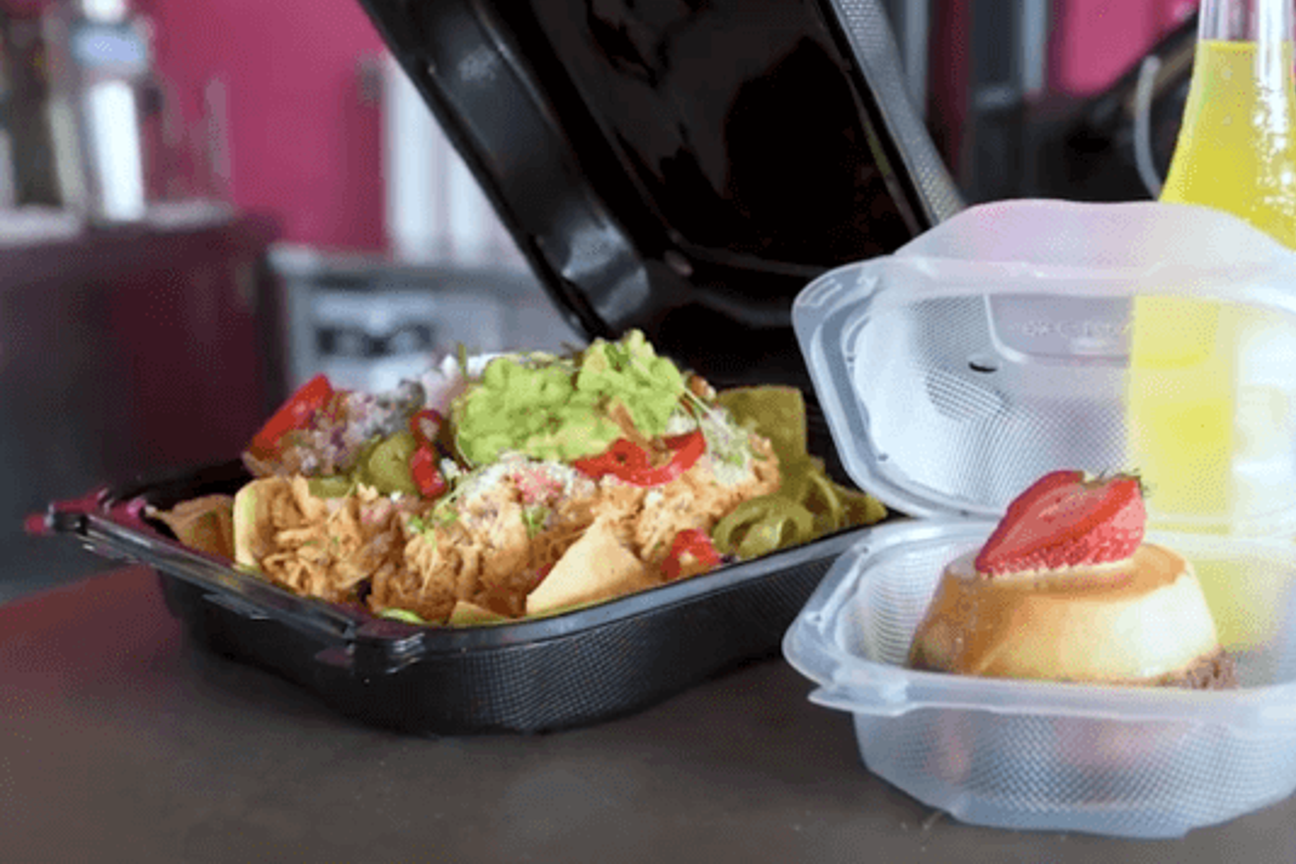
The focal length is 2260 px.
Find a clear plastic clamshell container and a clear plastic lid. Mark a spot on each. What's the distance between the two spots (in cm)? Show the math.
Clear plastic clamshell container: at (1076, 396), depth ~ 63.0 cm
Clear plastic lid: at (1105, 365), depth ~ 62.7 cm
Difference in the image plane ~ 1.2 cm
Depth difference = 63.0 - 62.7 = 0.3 cm
Total distance = sqrt(difference in the image plane**2 + depth difference**2) = sqrt(1.2**2 + 0.3**2) = 1.2 cm
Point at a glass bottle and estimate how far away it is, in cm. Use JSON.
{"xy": [1265, 183], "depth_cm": 66.0}
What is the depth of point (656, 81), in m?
0.794
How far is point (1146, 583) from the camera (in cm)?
56.2
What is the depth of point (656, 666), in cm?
59.7
